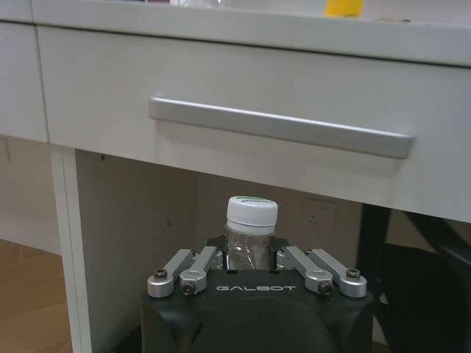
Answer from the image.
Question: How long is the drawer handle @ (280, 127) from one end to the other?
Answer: Around 8.7 in.

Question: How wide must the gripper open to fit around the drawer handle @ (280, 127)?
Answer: Around 0.8 in.

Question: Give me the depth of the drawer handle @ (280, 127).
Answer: Around 9.6 in.

